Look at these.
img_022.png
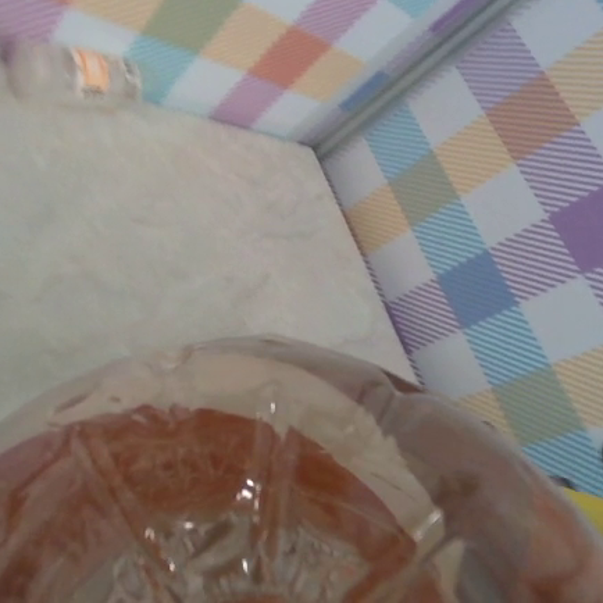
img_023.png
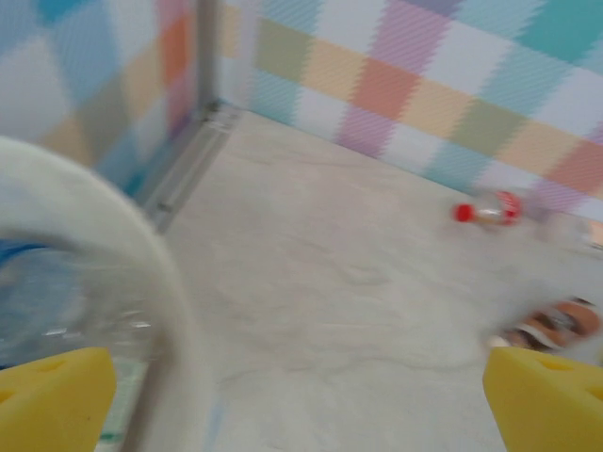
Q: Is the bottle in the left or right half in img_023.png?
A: right
